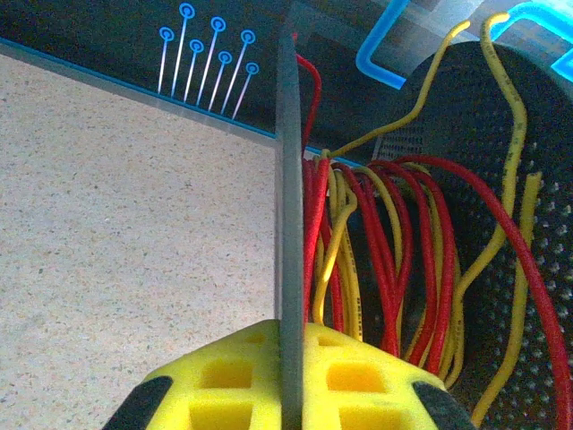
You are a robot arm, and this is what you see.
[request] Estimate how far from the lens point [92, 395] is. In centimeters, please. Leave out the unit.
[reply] 30.6
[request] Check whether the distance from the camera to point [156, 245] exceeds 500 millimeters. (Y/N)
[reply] N.
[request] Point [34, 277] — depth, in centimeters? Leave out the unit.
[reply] 32.9
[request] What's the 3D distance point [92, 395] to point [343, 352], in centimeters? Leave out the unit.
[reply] 32.4
